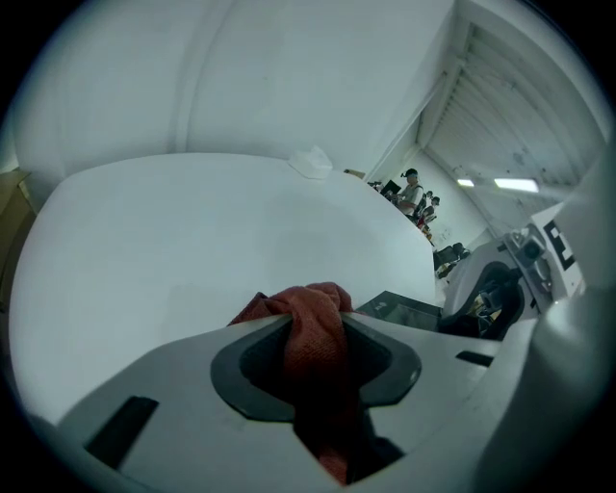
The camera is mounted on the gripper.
(1) So how far away from us is the crumpled white tissue located at (311, 163) in this picture?
(a) 37.5 cm (b) 53.0 cm (c) 105.7 cm (d) 74.8 cm
Solution: a
(2) How far is the red cloth located at (306, 306) from where the picture was taken?
(a) 6.5 cm (b) 9.8 cm (c) 14.8 cm (d) 4.3 cm
Solution: b
(3) Which has the larger distance to the camera, the spot at (288, 327) or the spot at (236, 120)?
(a) the spot at (236, 120) (b) the spot at (288, 327)
Solution: a
(4) What's the distance from my viewpoint to the spot at (367, 342)?
(a) 2.2 cm (b) 11.7 cm (c) 6.7 cm (d) 3.9 cm
Solution: c
